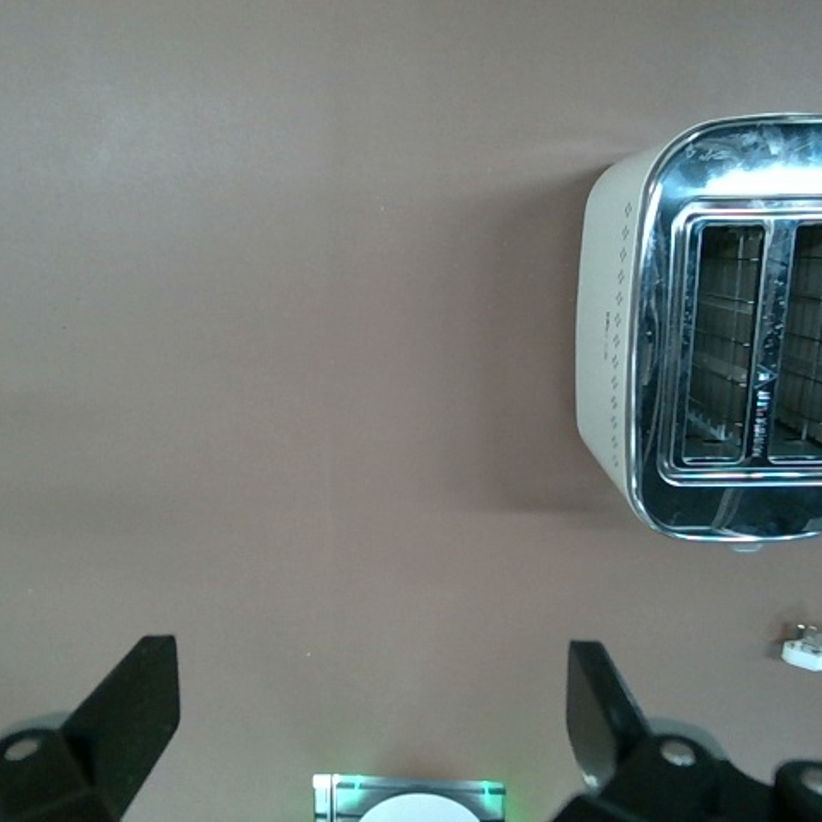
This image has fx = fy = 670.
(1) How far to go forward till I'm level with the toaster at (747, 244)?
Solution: 24.0 cm
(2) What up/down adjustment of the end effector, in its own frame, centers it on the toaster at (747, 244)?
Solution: 13.3 cm up
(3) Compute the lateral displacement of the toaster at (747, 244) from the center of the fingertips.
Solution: 20.5 cm to the right
